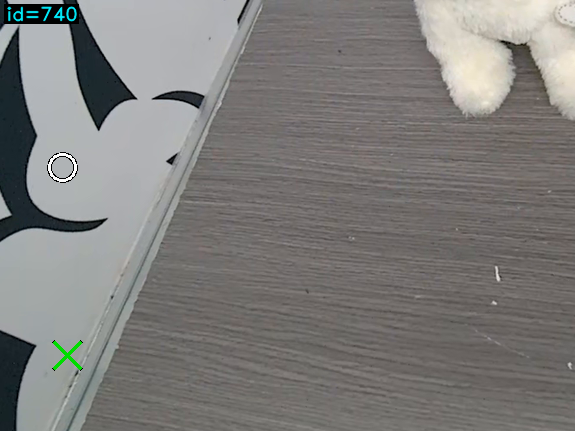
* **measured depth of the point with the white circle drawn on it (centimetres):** 47.6
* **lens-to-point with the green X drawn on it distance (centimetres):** 49.0
